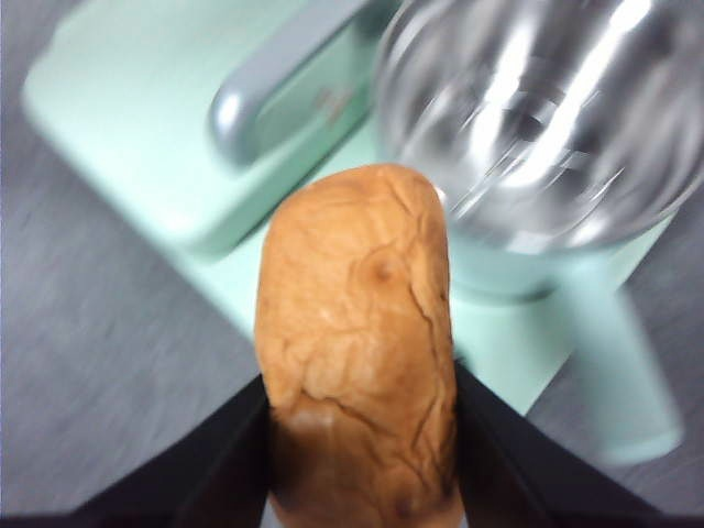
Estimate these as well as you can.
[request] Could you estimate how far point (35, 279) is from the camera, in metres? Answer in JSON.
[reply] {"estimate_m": 0.355}
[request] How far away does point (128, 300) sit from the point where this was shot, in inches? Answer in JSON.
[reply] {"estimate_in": 13.7}
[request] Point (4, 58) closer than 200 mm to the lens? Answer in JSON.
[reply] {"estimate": false}
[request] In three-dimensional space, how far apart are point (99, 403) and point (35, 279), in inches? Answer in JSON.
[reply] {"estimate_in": 4.1}
